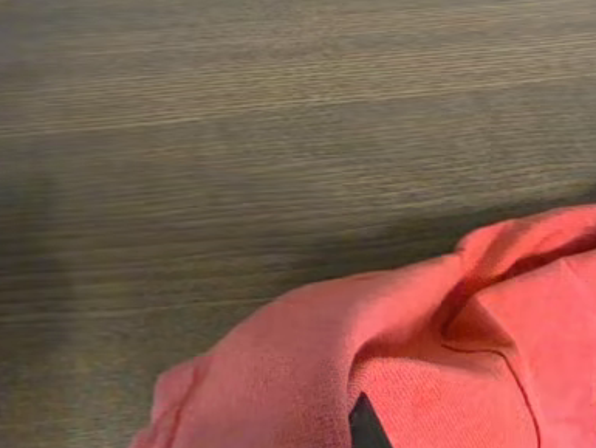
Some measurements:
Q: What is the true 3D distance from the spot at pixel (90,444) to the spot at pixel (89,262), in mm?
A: About 86 mm, straight-line.
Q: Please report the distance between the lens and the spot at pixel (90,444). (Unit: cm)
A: Around 22.8 cm.
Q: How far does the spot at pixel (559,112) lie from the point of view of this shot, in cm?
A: 26.9 cm, roughly.
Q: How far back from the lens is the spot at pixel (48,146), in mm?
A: It's 288 mm away.
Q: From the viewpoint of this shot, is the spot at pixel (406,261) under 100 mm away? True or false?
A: false
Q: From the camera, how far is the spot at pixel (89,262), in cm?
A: I'd estimate 26.0 cm.
